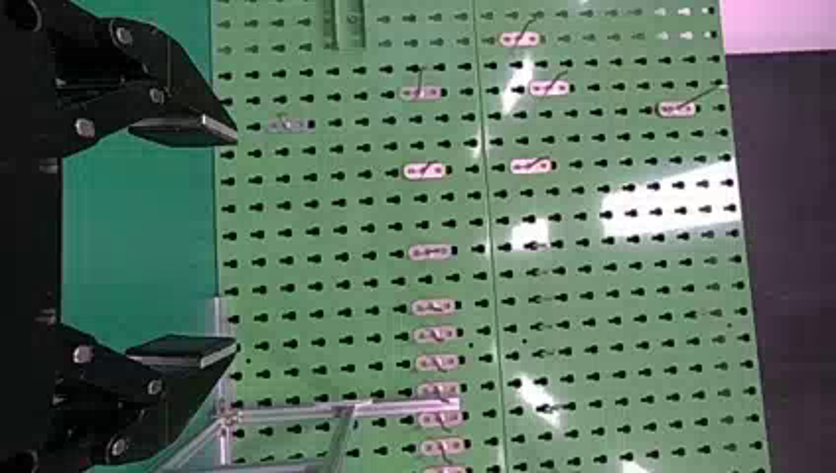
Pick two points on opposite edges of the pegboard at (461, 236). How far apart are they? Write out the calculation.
True size ≈ 98.9 cm
Endpoints: (219, 236), (742, 236)
Size in pixels = 742 - 219 = 523 px
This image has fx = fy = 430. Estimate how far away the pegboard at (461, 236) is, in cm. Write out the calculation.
Distance from the camera = focal length × true size / size in pixels = 430 × 98.9 / 523 = 81.3 cm
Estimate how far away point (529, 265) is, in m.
0.791
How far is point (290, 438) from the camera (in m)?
0.748
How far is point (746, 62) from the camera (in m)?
0.901
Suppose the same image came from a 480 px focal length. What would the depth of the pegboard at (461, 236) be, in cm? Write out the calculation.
Distance from the camera = focal length × true size / size in pixels = 480 × 98.9 / 523 = 90.8 cm
